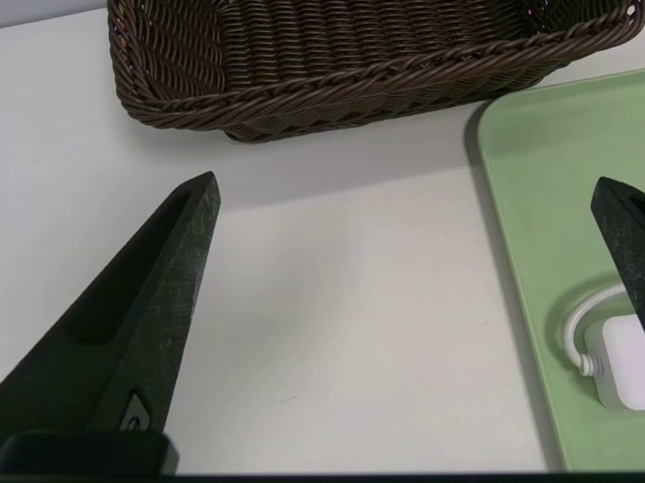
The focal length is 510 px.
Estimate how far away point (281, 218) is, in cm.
34.7
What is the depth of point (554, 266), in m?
0.31
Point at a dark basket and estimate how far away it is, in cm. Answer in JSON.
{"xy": [302, 26], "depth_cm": 39.0}
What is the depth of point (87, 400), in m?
0.06
